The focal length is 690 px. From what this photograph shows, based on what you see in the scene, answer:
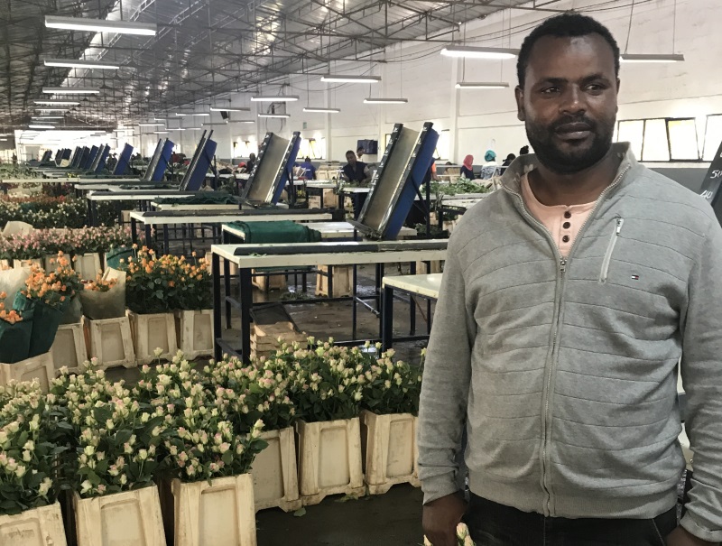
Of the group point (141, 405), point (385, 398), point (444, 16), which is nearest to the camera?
point (141, 405)

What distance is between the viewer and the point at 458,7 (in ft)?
54.1

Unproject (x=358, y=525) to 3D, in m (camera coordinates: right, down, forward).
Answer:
(-0.01, 1.06, 2.89)

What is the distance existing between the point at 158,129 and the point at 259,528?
47.9 meters

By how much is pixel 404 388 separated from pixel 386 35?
48.2ft

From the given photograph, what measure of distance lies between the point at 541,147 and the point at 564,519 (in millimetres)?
669

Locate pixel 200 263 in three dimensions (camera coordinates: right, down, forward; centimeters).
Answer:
(-127, -7, 547)

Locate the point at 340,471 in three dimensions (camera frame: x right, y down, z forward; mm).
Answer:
(-91, 886, 3072)

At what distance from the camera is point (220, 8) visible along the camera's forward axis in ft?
54.1

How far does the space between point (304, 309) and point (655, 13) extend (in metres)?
9.54

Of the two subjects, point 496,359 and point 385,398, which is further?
point 385,398

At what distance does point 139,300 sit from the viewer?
5.11 m

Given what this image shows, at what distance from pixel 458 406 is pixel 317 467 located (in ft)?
5.74

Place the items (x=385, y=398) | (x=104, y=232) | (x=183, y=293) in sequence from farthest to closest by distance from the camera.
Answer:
(x=104, y=232) → (x=183, y=293) → (x=385, y=398)

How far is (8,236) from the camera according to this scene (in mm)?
7324

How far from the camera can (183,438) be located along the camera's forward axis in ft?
8.08

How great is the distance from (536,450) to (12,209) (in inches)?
420

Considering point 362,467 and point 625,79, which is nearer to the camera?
point 362,467

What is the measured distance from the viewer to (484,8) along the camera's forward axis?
16.5 metres

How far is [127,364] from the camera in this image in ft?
16.4

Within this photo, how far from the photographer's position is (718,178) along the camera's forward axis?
245cm

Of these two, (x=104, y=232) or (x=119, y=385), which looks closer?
(x=119, y=385)

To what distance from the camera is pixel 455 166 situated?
56.5ft
